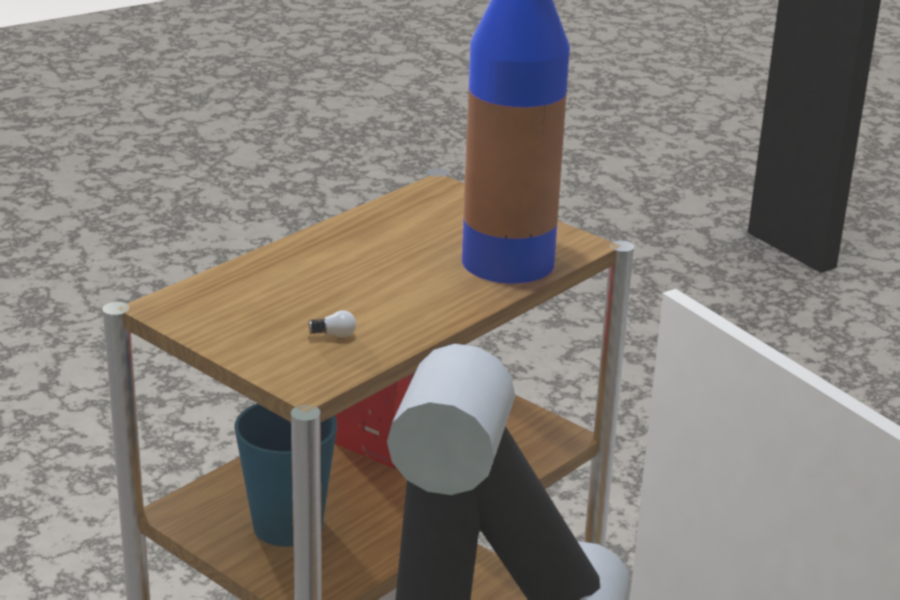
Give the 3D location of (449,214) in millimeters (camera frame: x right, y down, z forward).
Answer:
(0, -74, 1383)

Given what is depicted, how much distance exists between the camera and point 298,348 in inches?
46.23

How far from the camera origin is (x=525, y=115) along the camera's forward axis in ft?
3.956

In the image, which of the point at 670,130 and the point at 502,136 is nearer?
the point at 502,136

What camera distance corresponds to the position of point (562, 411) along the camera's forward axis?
356.1 centimetres

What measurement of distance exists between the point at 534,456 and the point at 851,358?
8.401 feet

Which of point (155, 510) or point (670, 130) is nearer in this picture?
point (155, 510)

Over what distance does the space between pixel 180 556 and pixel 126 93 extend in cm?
405.5

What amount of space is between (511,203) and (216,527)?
35.5cm

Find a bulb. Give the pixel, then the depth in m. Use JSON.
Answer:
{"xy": [334, 324], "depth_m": 1.178}

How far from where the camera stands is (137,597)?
133.9 centimetres

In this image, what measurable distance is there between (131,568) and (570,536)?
473mm

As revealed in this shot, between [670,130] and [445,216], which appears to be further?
[670,130]

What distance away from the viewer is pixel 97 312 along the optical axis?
388.5 centimetres

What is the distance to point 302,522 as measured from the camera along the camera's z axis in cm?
113.1

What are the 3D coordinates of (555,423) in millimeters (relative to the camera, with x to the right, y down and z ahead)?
(95, 112, 1449)

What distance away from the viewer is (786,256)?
427.2 cm

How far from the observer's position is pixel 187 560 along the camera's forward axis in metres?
1.275
